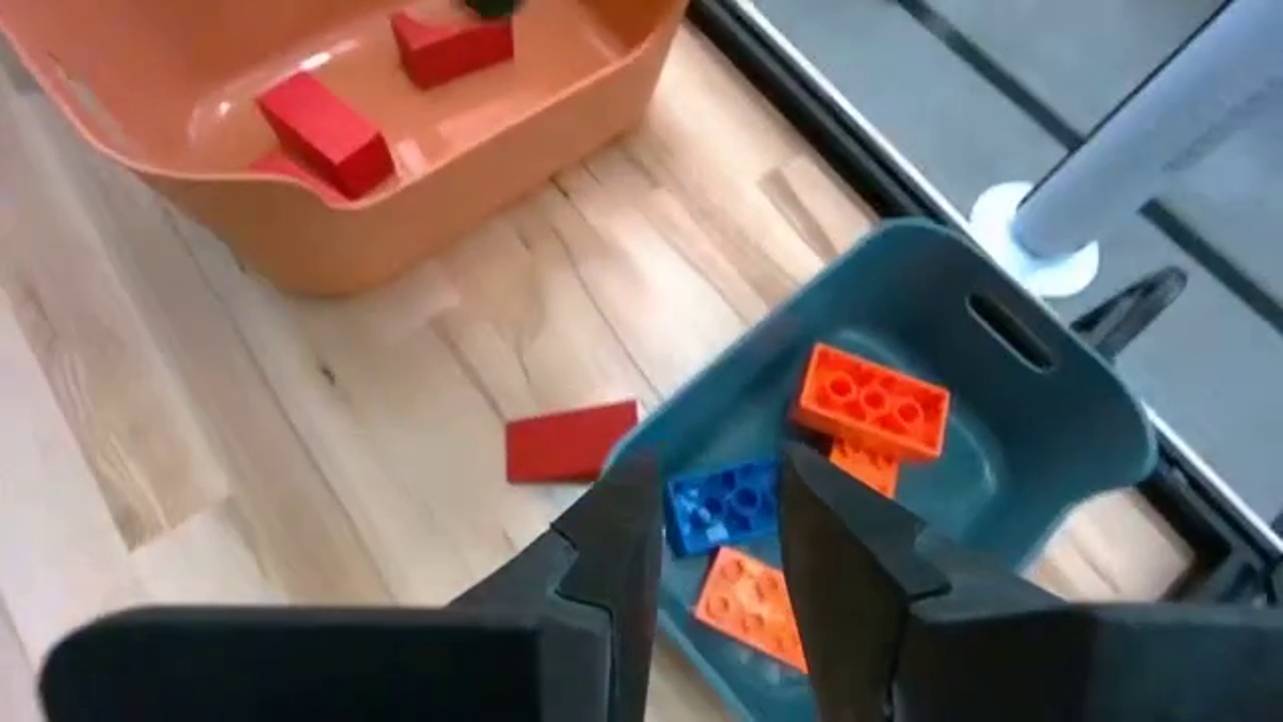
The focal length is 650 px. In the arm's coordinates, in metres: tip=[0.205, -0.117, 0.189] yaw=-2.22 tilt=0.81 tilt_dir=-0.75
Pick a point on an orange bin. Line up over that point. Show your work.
Orange bin: at (564, 101)
Spot straight below the gripper: (626, 600)
Error right in the image ~ -0.038 m
Error up in the image ~ 0.206 m
Image right, in the arm's axes = (cos(yaw), sin(yaw)) = (cos(-2.22), sin(-2.22)) = (-0.605, -0.797)
Image up, in the arm's axes = (-sin(yaw), cos(yaw)) = (0.797, -0.605)
Move = error right * image right + error up * image up = -0.038 * (-0.605, -0.797) + 0.206 * (0.797, -0.605) = (0.187, -0.094) m
Goal = tip + move = (0.205, -0.117) + (0.187, -0.094) = (0.392, -0.211) m
Distance to move = sqrt(0.187**2 + (-0.094)**2) = 0.209 m
Lined up already (within 0.02 m)? 0.209 >= 0.02, so no
